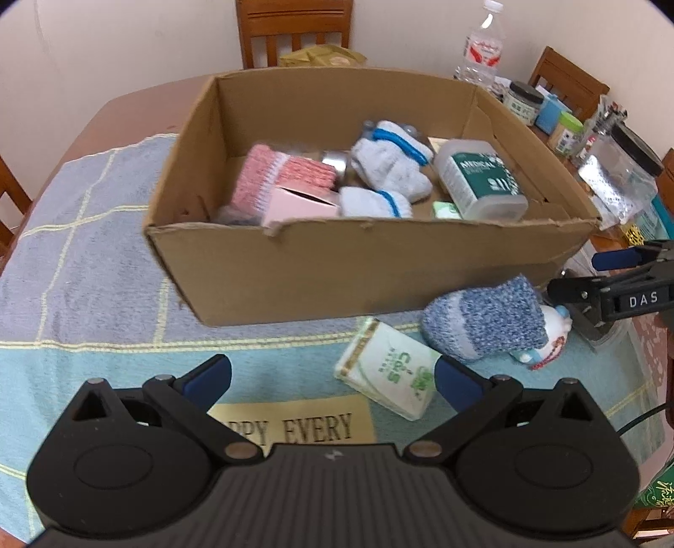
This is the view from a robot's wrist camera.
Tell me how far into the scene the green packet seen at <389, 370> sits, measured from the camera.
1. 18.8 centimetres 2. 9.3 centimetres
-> 1.
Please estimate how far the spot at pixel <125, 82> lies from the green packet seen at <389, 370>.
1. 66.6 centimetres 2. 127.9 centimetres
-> 2.
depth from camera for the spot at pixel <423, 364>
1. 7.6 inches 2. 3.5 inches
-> 1.
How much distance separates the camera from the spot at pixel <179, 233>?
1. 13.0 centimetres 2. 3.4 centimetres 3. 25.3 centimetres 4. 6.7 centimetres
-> 1.
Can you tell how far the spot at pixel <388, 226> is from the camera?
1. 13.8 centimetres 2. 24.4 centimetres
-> 1.
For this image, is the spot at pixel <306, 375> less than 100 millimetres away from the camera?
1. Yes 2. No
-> 2.
